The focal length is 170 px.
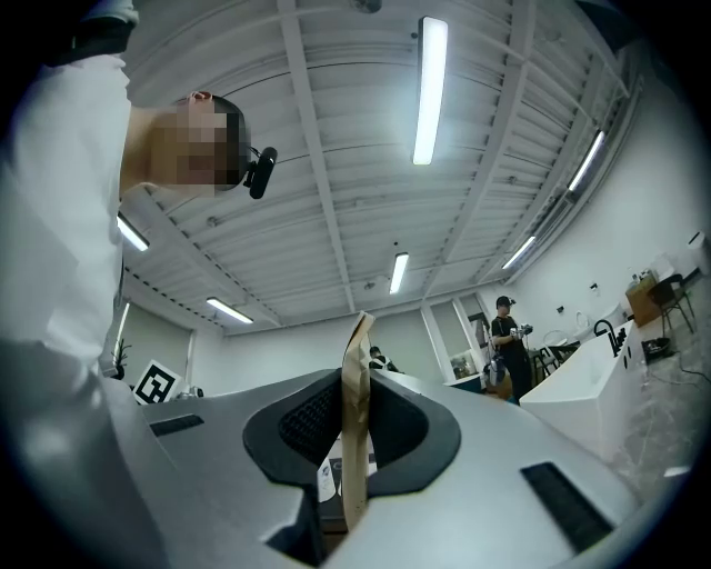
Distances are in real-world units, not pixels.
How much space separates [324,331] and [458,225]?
3.646 m

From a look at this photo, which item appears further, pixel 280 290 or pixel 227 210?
pixel 280 290

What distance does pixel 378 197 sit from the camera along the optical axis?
181.3 cm

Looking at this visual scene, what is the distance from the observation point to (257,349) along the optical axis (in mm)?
3845

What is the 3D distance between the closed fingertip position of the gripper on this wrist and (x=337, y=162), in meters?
1.787

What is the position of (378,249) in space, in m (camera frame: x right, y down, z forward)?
(0.332, -0.559, 2.601)

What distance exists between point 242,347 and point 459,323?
19.220 feet

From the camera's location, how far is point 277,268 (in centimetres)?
248.6

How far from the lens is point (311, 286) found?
310.1 cm

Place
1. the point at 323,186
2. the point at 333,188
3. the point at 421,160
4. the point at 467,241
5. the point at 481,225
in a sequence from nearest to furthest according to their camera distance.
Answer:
1. the point at 421,160
2. the point at 323,186
3. the point at 333,188
4. the point at 481,225
5. the point at 467,241

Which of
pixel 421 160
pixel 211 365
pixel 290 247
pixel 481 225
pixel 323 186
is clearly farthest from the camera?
pixel 211 365

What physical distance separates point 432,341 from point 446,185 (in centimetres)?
349.2

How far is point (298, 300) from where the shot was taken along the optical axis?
3467mm

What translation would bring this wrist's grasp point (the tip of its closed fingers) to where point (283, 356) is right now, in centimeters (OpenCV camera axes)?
(-180.6, 170.9, 367.8)

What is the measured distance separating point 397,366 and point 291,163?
13.776 feet

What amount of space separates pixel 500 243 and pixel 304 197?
4036 mm

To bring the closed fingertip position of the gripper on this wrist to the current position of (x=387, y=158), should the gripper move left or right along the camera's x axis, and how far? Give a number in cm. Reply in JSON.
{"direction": "right", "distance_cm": 30.4}

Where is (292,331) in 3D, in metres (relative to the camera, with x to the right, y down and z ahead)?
(-1.657, 1.204, 4.085)

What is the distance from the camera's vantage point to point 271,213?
5.547ft

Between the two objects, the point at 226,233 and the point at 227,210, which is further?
the point at 226,233

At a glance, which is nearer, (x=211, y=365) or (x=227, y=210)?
(x=227, y=210)

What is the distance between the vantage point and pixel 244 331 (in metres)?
3.911

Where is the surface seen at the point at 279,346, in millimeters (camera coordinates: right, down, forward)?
(-1970, 1552, 3903)

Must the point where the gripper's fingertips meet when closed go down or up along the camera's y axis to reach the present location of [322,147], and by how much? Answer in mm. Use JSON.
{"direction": "up", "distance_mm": 1285}

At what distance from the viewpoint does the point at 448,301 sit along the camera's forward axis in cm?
439.5

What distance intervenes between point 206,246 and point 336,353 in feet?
11.002

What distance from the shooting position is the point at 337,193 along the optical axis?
168.1cm
